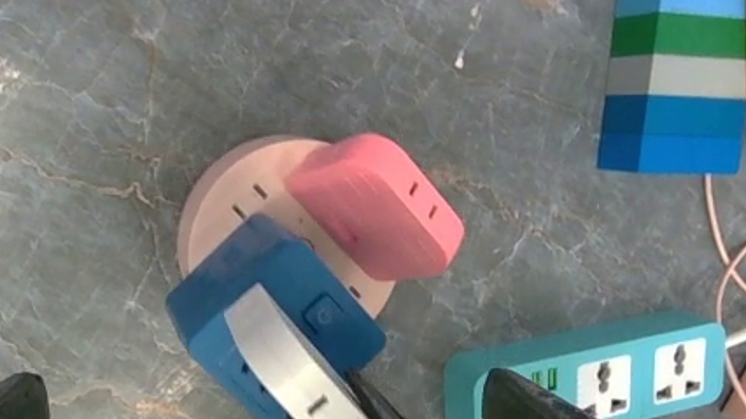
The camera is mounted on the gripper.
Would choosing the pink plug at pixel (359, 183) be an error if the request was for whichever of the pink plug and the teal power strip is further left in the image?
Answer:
No
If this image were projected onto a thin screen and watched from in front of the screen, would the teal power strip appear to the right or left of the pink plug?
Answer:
Right
